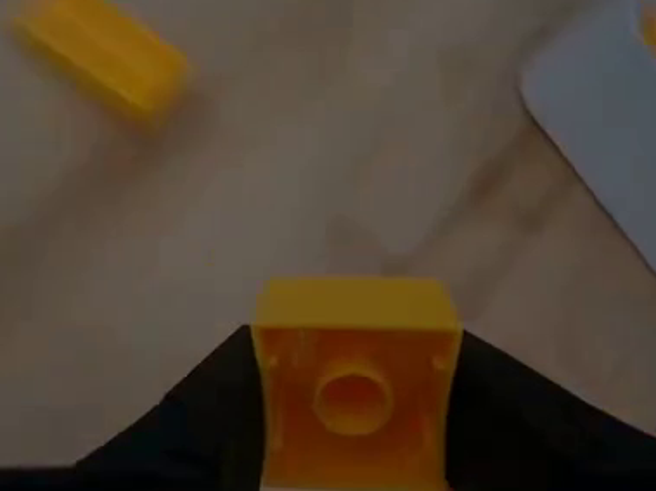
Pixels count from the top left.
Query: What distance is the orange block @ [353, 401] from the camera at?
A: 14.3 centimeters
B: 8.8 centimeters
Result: B
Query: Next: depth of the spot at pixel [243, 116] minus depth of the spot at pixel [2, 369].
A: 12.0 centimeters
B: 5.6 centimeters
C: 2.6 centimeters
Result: B
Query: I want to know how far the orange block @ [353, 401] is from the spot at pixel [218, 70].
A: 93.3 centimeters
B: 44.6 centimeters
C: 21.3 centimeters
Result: C
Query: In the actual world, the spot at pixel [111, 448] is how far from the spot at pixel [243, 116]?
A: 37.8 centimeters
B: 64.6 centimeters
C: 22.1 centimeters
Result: C
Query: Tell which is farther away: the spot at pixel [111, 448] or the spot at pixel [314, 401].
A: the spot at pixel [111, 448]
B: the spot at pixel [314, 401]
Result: B
